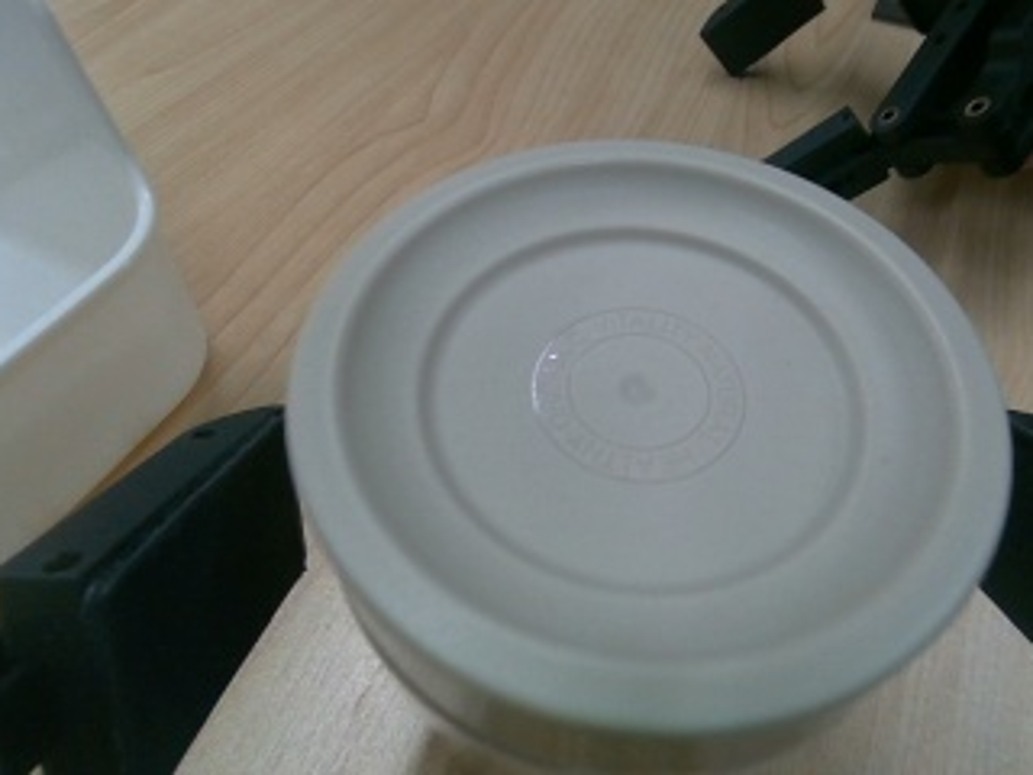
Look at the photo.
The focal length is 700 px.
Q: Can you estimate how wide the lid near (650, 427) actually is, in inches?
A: About 2.8in across.
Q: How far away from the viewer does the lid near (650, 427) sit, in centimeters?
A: 8.0cm or so.
